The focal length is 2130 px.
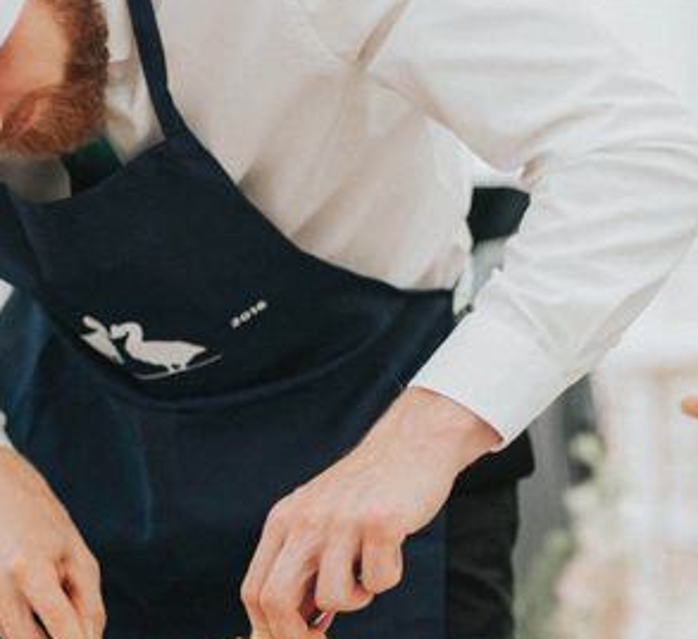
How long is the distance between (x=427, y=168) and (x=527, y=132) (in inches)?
9.7

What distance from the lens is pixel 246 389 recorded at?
207 cm

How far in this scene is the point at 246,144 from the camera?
199cm

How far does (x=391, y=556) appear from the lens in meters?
1.66

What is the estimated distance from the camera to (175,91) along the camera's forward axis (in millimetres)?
1970

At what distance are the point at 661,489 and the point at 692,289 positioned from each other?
1.89 ft

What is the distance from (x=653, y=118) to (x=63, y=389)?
660 mm

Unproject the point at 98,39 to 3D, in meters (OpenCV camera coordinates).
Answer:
(-0.22, -0.24, 1.89)

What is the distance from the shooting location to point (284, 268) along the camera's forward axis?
6.53 feet

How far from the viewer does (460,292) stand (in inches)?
86.9

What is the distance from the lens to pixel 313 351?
2.06 m

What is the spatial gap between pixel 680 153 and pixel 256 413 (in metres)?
0.49

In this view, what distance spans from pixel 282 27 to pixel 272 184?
0.17m

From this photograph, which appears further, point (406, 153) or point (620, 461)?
point (406, 153)

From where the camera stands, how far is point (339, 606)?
1.64m

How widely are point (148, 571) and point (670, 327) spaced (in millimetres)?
3819

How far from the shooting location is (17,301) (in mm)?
2236

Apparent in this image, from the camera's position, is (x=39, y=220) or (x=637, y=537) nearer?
(x=637, y=537)

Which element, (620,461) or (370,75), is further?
(370,75)

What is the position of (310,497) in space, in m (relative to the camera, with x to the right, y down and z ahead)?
(-0.03, 0.14, 1.67)

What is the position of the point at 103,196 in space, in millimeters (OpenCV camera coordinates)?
(-217, -108, 1924)
